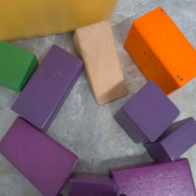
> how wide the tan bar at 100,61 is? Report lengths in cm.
3.0 cm
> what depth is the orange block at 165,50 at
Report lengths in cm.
11.4 cm
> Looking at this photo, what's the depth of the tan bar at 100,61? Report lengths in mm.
125 mm
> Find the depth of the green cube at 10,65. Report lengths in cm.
11.9 cm
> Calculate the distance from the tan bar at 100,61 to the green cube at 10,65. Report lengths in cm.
7.0 cm
